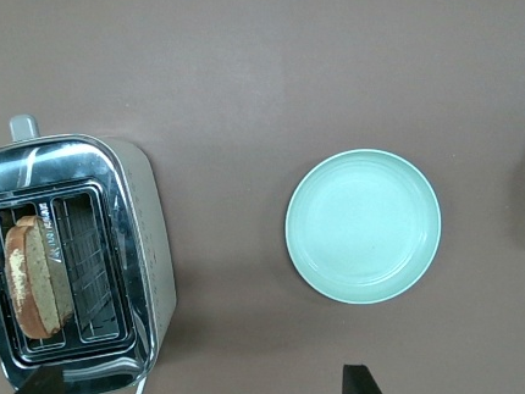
If I add a logo on one half, which half makes it overlap the toaster, right or left?

left

If the camera pans left, will the toaster drift toward the middle of the frame?

yes

